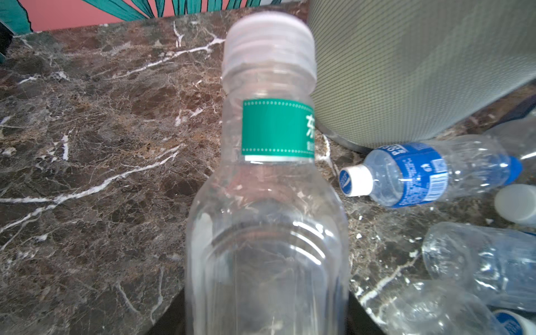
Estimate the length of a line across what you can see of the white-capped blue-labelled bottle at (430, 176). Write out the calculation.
Physical size ≈ 5.8 cm
Edges: (426, 141), (434, 200)
Size in pixels = √((434 − 426)² + (200 − 141)²) = 60 px
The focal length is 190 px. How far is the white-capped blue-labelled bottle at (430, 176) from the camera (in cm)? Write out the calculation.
Depth = focal length × physical size / size in pixels = 190 × 5.8 / 60 = 18.4 cm
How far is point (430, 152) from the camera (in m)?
0.188
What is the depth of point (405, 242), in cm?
21.4
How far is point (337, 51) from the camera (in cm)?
18.1
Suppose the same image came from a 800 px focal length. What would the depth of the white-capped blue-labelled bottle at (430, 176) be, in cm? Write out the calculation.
Depth = focal length × physical size / size in pixels = 800 × 5.8 / 60 = 77.3 cm
